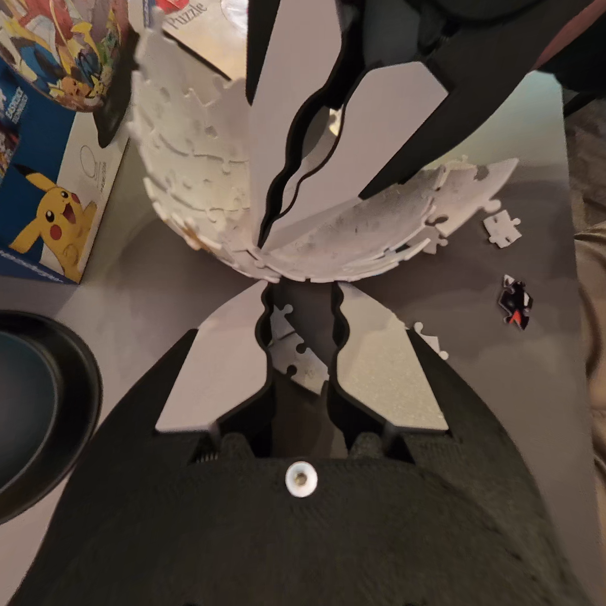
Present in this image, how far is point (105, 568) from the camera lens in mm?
39

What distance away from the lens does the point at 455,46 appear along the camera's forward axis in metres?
0.073

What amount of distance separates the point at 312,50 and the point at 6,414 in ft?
0.591

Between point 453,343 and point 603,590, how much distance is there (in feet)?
0.545

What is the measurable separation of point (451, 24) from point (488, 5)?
0.47 inches

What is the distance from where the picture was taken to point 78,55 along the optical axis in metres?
0.110

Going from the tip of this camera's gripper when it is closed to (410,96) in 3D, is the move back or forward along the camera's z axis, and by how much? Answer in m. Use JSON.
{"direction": "back", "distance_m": 0.061}

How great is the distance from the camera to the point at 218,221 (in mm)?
135

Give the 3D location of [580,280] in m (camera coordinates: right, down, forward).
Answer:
(0.269, -0.022, 0.246)

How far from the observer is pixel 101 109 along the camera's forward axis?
0.423 ft

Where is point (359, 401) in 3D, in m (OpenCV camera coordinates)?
(0.015, 0.026, 0.067)

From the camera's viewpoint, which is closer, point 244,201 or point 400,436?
point 400,436

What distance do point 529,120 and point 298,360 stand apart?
342 mm

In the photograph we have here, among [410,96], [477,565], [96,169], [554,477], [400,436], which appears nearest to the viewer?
[477,565]

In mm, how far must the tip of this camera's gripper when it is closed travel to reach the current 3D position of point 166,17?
225

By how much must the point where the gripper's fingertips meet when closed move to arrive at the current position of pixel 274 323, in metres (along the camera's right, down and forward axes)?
(-0.017, 0.022, 0.007)

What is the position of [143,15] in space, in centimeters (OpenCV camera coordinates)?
(-9.7, -17.4, 15.4)

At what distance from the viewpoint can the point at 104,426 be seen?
0.062 metres

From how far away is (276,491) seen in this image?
47mm

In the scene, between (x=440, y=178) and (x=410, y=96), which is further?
(x=440, y=178)

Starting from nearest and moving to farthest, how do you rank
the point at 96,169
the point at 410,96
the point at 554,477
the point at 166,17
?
the point at 410,96
the point at 96,169
the point at 554,477
the point at 166,17

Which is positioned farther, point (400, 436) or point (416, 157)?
point (416, 157)

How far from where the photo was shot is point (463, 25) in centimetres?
7.1

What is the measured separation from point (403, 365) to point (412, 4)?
113 mm

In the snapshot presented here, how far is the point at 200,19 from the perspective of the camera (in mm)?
193

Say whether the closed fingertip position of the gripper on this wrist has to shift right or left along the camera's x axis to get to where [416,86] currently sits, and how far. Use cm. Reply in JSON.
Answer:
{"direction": "right", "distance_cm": 3.6}

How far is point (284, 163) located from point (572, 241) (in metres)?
0.277
